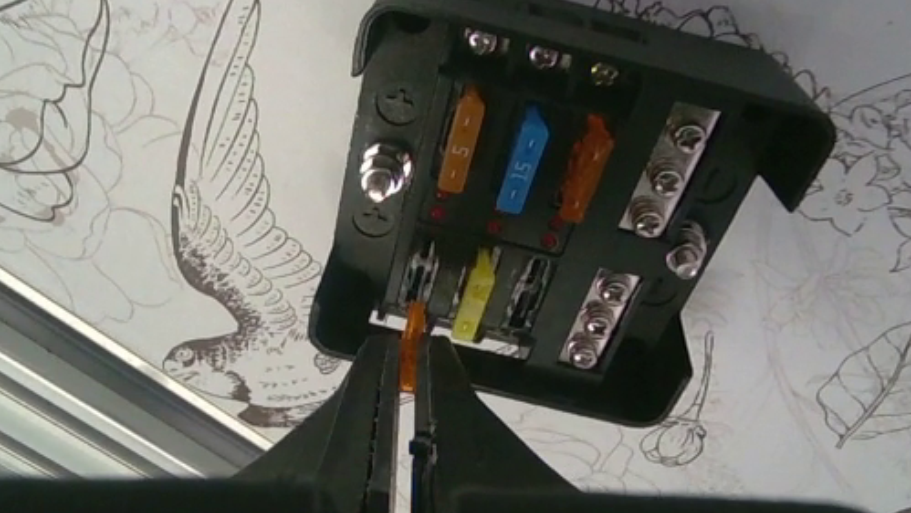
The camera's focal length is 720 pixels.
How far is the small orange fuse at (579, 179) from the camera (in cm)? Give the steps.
True span ≈ 2.0 cm
Endpoints: (564, 219), (603, 121)
Span in the image = √((603 - 564)² + (219 - 121)²) = 105 px
Distance from the camera = focal length · true span / span in the image = 720 · 2.0 / 105 = 13.7 cm
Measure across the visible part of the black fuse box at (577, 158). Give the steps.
True span ≈ 8.9 cm
Endpoints: (518, 397), (614, 14)
Span in the image = √((614 - 518)² + (397 - 14)²) = 395 px
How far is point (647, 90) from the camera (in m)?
0.134
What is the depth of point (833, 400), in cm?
20.5
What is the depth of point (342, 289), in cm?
17.5
